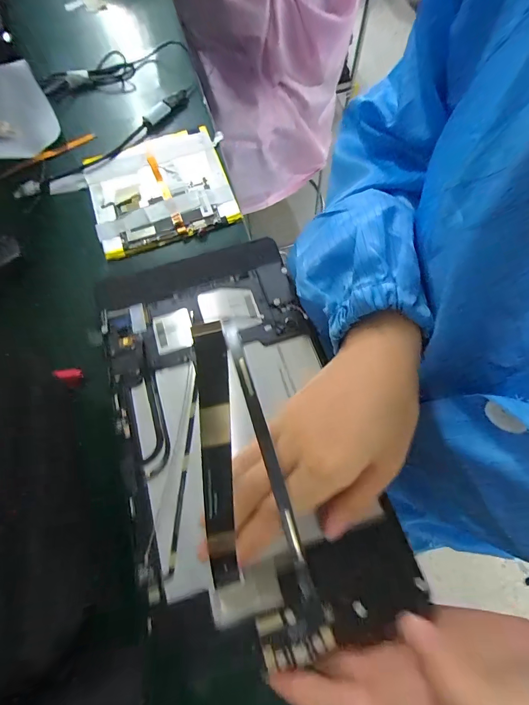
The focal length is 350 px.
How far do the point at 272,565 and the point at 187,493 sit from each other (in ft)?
0.206

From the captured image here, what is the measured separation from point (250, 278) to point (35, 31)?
0.662 m

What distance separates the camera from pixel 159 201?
329 millimetres

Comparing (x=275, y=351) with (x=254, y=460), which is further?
(x=275, y=351)

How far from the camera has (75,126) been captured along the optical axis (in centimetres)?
36.9

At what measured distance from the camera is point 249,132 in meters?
0.678

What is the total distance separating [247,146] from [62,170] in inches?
17.04

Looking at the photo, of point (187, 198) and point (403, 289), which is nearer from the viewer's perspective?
point (403, 289)

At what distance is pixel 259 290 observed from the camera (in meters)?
0.271

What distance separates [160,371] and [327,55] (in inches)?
22.33

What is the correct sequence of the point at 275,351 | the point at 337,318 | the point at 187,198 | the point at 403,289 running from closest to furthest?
the point at 403,289 < the point at 337,318 < the point at 275,351 < the point at 187,198

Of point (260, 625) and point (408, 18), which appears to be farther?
point (408, 18)

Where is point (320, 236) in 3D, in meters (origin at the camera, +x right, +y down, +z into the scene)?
(0.039, -0.081, 0.245)

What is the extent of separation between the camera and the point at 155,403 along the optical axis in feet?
0.787

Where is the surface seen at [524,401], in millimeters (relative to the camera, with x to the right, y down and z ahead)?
(122, 23, 163)

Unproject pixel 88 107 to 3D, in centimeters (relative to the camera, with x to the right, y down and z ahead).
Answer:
(-19.2, -26.9, 38.2)

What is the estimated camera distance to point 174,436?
0.753 ft

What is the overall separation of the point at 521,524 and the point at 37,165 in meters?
0.490

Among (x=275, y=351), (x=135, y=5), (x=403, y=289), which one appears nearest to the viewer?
(x=403, y=289)

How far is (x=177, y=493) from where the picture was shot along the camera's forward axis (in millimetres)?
211

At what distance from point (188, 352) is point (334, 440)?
127 mm

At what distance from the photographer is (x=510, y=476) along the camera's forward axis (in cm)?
18.0

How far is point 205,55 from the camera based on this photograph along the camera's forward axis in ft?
2.125
